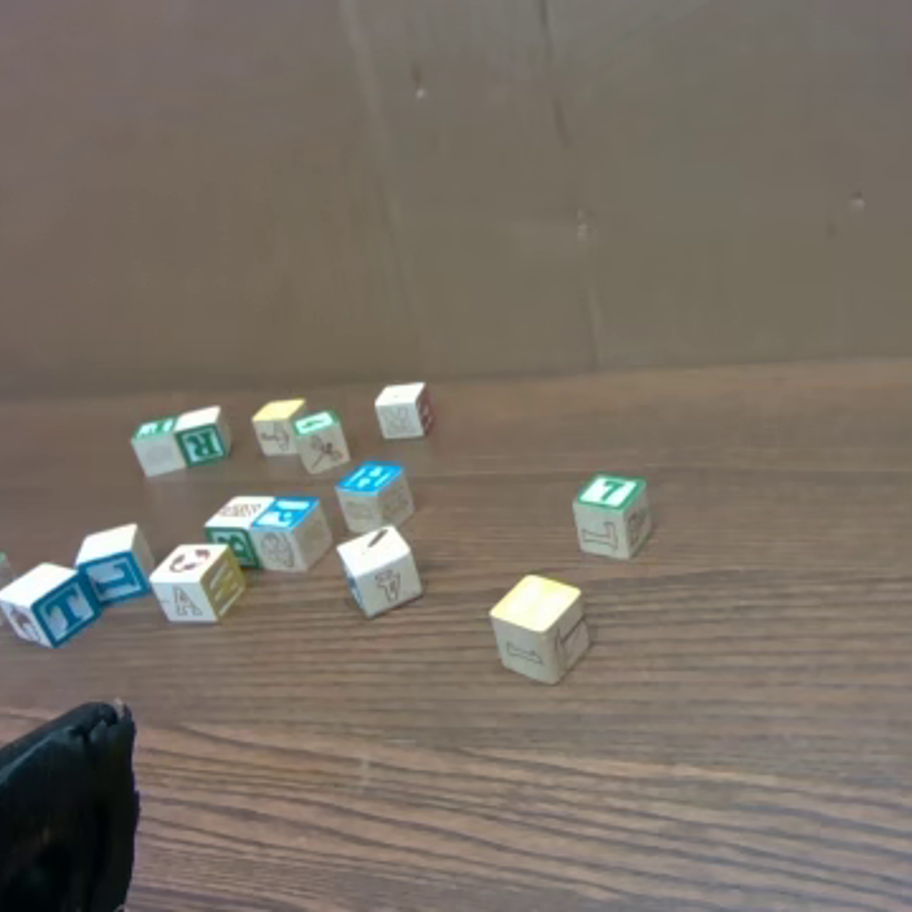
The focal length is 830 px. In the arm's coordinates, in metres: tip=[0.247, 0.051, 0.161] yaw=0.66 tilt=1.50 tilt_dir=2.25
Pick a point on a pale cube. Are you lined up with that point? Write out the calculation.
Pale cube: at (540, 624)
Where the gripper would land if lowered straight down: below the picture
Gap right in the picture ~ -0.036 m
Gap up in the picture ~ 0.198 m
Picture right, in the arm's axes = (cos(yaw), sin(yaw)) = (cos(0.66), sin(0.66)) = (0.790, 0.613)
Picture up, in the arm's axes = (-sin(yaw), cos(yaw)) = (-0.613, 0.790)
Move = gap right * picture right + gap up * picture up = -0.036 * (0.790, 0.613) + 0.198 * (-0.613, 0.790) = (-0.150, 0.134) m
Goal = tip + move = (0.247, 0.051) + (-0.150, 0.134) = (0.097, 0.185) m
Length of the move = sqrt((-0.150)**2 + 0.134**2) = 0.201 m
Lined up (within 0.02 m)? 0.201 >= 0.02, so no
